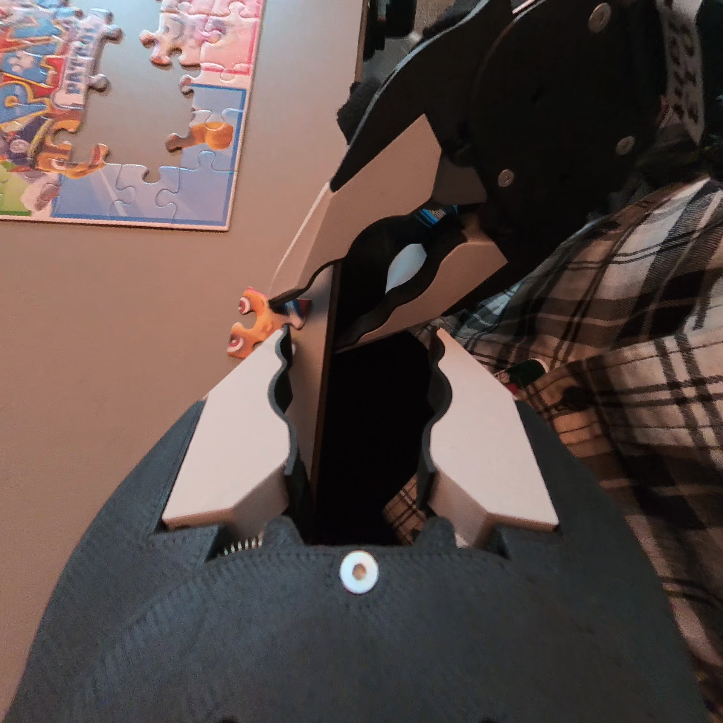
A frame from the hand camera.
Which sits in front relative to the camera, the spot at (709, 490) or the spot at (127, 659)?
the spot at (127, 659)
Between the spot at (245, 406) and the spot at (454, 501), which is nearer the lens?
the spot at (454, 501)
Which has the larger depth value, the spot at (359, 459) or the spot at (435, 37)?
the spot at (359, 459)
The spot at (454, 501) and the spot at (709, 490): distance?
11.7 cm
